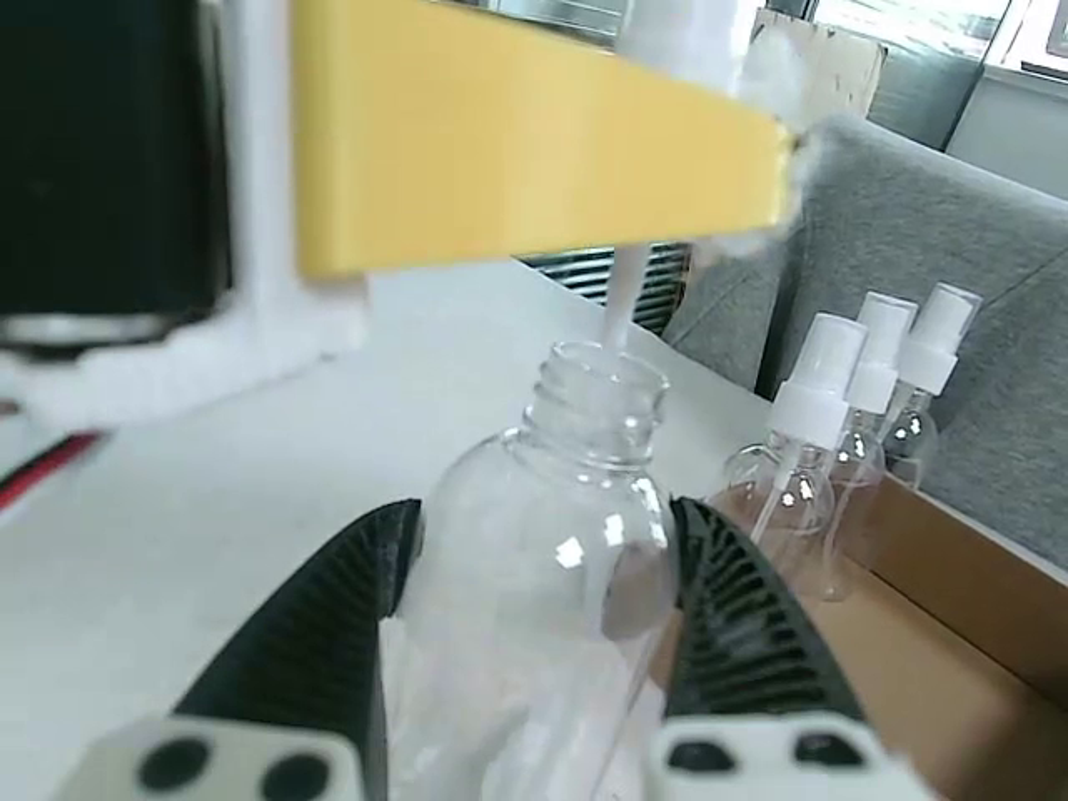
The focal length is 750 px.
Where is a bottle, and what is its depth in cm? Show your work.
Location: (534, 503)
Opposite edges: (418, 551), (668, 614)
Size in the image = √((668 - 418)² + (614 - 551)²) = 258 px
Physical size ≈ 4.2 cm
Depth = focal length × physical size / size in the image = 750 × 4.2 / 258 = 12.2 cm
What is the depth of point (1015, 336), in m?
0.430
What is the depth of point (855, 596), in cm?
38.3
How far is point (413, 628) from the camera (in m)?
0.115
